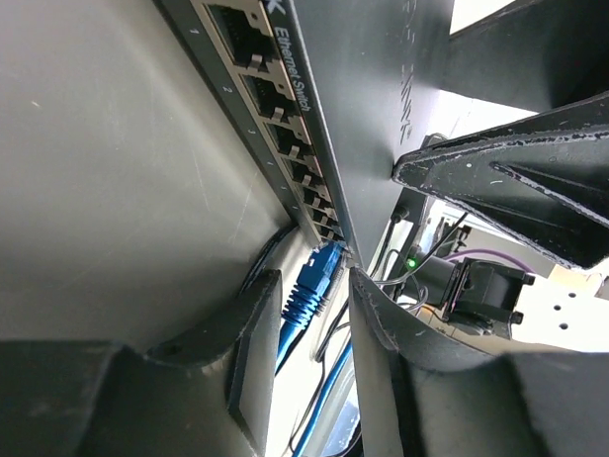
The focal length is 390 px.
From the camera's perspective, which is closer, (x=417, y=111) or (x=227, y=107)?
(x=227, y=107)

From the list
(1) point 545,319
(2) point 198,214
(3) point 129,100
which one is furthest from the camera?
(1) point 545,319

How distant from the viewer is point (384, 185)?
0.14 m

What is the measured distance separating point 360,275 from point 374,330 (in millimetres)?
48

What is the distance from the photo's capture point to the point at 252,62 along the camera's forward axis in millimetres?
66

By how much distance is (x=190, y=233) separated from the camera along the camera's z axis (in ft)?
0.31

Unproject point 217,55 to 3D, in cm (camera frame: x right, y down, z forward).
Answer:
(-1.5, -3.0, 6.8)

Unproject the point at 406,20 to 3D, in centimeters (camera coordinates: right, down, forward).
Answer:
(2.7, -5.5, 10.0)

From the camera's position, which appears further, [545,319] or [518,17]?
[545,319]

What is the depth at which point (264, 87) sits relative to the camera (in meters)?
0.08

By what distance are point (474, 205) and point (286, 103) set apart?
0.335ft

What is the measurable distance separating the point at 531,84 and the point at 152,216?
0.606 ft

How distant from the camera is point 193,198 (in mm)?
91

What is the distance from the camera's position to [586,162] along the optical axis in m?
0.12

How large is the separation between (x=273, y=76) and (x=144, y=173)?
3.1 cm

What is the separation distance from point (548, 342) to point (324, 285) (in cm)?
35.9

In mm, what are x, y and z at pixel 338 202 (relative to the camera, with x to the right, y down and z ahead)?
(9, -7, 106)

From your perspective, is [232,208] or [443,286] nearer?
[232,208]

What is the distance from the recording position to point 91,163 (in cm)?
6.4

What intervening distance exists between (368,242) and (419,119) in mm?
58

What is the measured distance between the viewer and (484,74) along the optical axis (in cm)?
18.2

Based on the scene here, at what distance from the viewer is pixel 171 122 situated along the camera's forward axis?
7.6cm

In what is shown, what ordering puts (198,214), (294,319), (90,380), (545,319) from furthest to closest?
1. (545,319)
2. (294,319)
3. (198,214)
4. (90,380)
